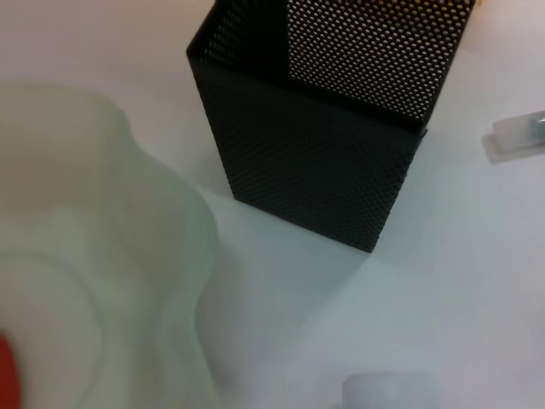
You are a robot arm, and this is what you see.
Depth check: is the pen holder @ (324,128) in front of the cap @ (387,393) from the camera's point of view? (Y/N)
Y

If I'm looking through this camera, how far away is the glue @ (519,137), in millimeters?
256 mm

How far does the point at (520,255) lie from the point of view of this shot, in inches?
9.2 in

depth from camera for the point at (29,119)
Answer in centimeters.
23.0 cm

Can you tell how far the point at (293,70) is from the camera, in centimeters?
23.4 cm

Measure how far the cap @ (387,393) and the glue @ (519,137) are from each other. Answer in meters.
0.139 m

